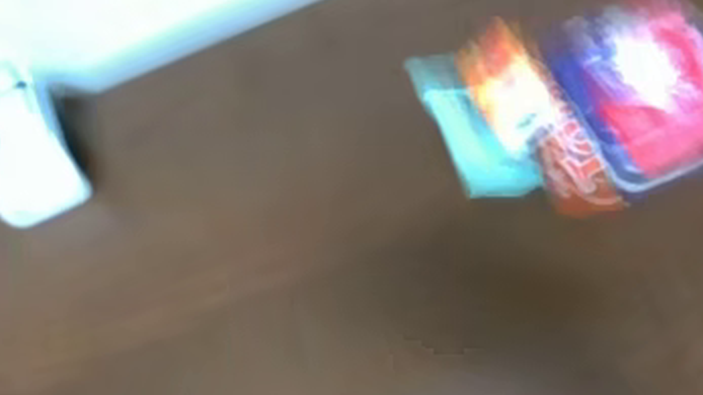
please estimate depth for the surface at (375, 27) 719mm
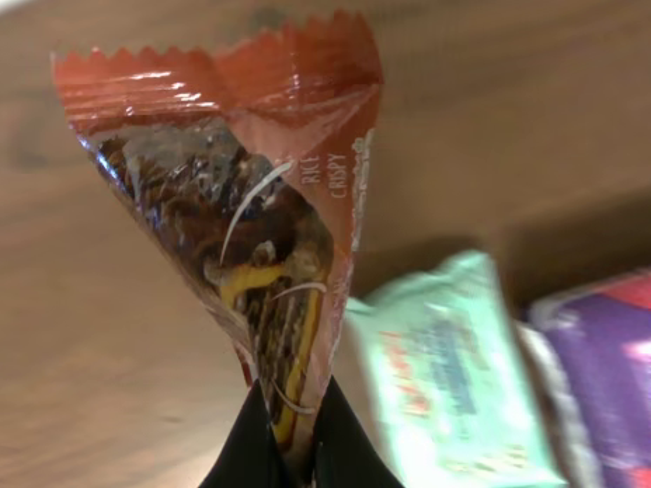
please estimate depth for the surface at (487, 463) 215mm
